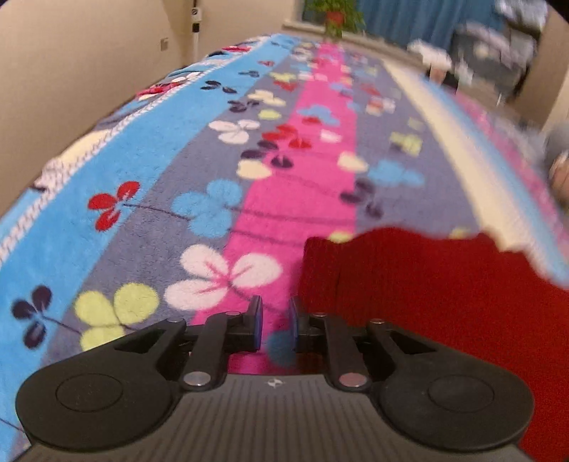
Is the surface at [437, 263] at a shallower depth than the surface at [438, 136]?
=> yes
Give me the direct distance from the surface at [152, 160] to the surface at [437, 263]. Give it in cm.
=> 31.5cm
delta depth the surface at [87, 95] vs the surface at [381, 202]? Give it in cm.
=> 64.9cm
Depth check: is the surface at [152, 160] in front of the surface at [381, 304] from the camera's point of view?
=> no
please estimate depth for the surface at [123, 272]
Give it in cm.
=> 18.2cm
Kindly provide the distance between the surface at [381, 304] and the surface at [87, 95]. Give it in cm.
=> 150.3cm
